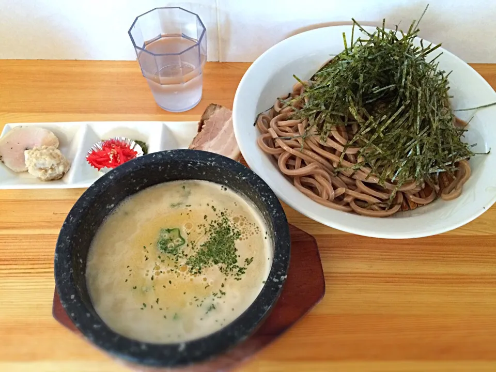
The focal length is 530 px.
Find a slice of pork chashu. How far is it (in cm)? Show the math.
Position in the image: (216, 133)
Edge pixels: (209, 105), (223, 155)
Span in pixels = √((223 − 209)² + (155 − 105)²) = 52 px
True span ≈ 4.9 cm
Distance from the camera = focal length × true span ÷ span in pixels = 530 × 4.9 ÷ 52 = 49.9 cm
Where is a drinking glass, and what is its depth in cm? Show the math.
Position in the image: (171, 55)
Edge pixels: (161, 8), (183, 110)
Span in pixels = √((183 − 161)² + (110 − 8)²) = 104 px
True span ≈ 10.4 cm
Distance from the camera = focal length × true span ÷ span in pixels = 530 × 10.4 ÷ 104 = 53.0 cm
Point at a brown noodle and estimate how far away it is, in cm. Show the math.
Position in the image: (341, 182)
Edge pixels: (258, 127), (456, 197)
Span in pixels = √((456 − 258)² + (197 − 127)²) = 210 px
True span ≈ 18.6 cm
Distance from the camera = focal length × true span ÷ span in pixels = 530 × 18.6 ÷ 210 = 46.9 cm
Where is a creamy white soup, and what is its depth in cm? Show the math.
Position in the image: (177, 262)
Edge pixels: (91, 298), (264, 225)
Span in pixels = √((264 − 91)² + (298 − 225)²) = 188 px
True span ≈ 13.7 cm
Distance from the camera = focal length × true span ÷ span in pixels = 530 × 13.7 ÷ 188 = 38.6 cm
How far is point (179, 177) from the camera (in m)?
0.421
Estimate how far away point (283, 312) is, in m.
0.394
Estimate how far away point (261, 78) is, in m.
0.494
